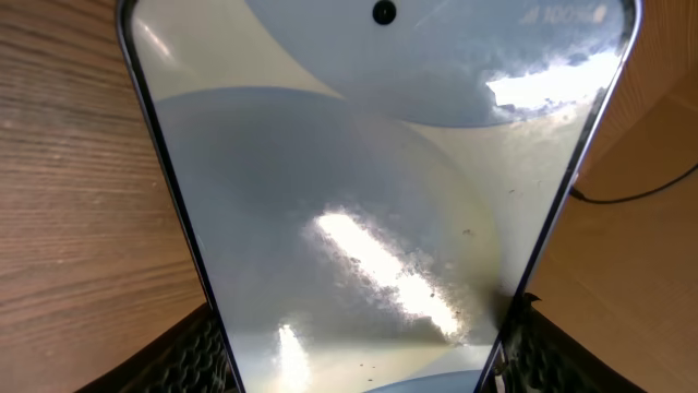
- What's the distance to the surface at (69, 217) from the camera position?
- Roughly 0.165 m.
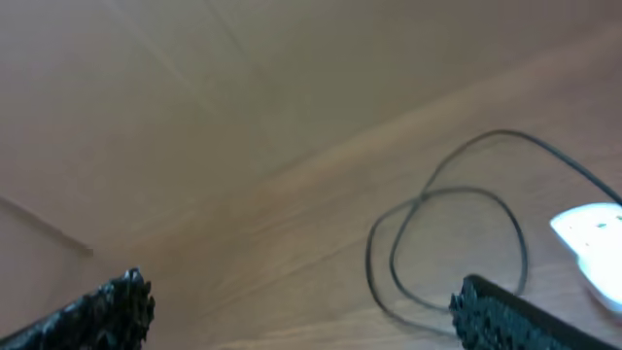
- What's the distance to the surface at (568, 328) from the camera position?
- Roughly 0.063 m.
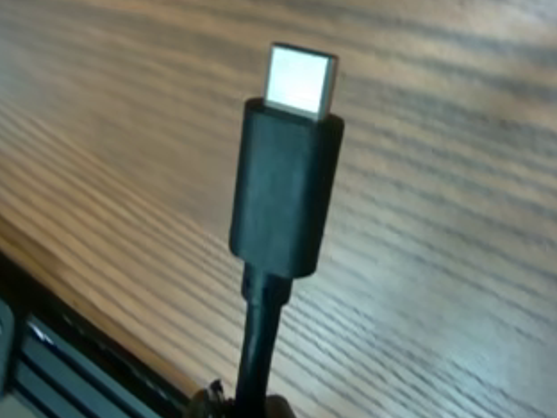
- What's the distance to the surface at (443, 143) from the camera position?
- Roughly 0.196 m.
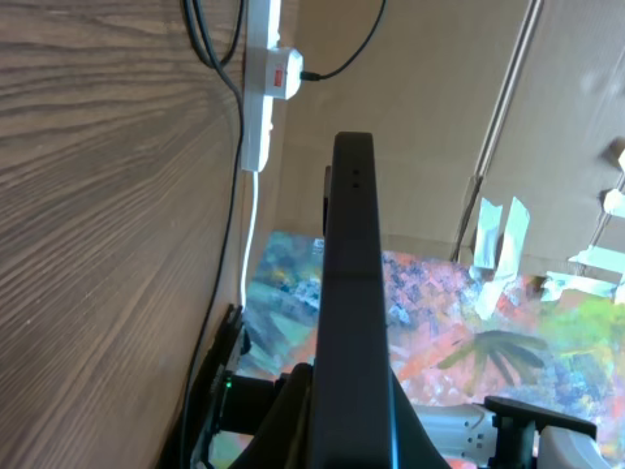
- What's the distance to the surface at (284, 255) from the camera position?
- Roughly 1.077 m.
